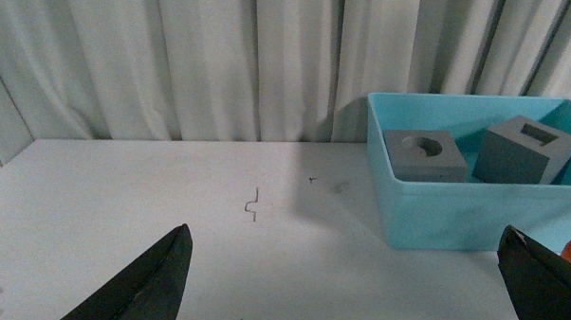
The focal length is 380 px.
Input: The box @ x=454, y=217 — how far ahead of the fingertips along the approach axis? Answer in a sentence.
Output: For the fingertips to be even with the box @ x=454, y=217, the arm must advance 24.1 cm.
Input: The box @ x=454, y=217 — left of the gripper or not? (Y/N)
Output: N
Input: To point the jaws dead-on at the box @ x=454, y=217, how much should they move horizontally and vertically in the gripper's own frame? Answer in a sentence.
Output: The alignment correction needed for the box @ x=454, y=217 in the gripper's own frame is 15.6 cm to the right and 19.8 cm down.
